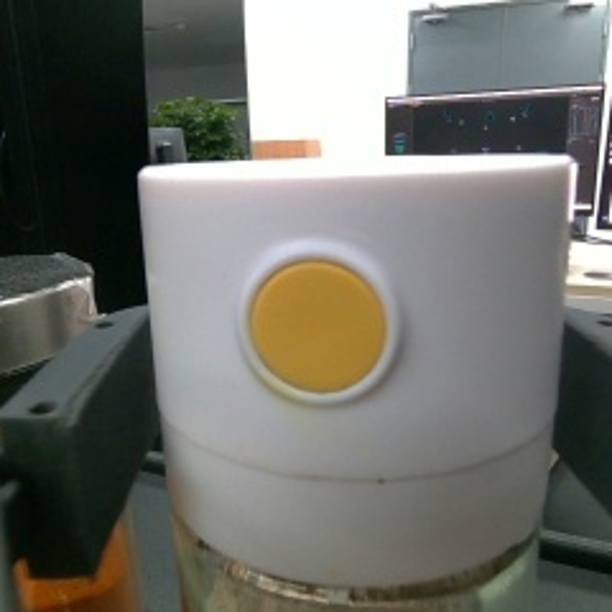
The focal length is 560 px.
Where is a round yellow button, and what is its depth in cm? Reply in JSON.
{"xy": [317, 327], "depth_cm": 6.1}
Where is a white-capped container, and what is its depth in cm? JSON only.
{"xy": [353, 371], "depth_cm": 6.2}
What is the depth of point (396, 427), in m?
0.06
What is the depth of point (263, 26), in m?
3.59
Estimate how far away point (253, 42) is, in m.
3.64
